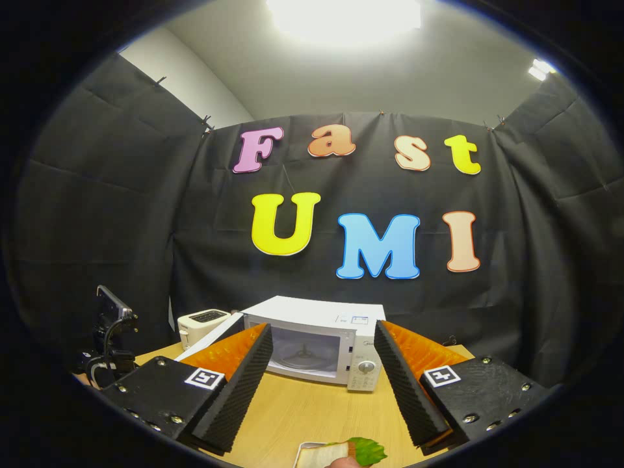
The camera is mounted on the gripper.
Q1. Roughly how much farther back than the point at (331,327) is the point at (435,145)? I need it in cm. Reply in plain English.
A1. The depth gap between the point at (331,327) and the farther point at (435,145) is 36.0 cm.

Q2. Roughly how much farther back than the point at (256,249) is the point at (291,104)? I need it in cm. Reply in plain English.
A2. The depth gap between the point at (256,249) and the farther point at (291,104) is 121.7 cm.

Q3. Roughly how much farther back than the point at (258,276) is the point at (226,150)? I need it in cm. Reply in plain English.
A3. The depth gap between the point at (258,276) and the farther point at (226,150) is 19.5 cm.

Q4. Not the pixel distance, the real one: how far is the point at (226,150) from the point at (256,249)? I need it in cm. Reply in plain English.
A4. The real-world distance between the point at (226,150) and the point at (256,249) is approximately 71.4 cm.

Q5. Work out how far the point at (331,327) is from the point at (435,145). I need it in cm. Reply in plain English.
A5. The point at (331,327) and the point at (435,145) are 101.4 cm apart.

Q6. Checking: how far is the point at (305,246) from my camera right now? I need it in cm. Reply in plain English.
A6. The image puts the point at (305,246) at a depth of 85.7 cm.

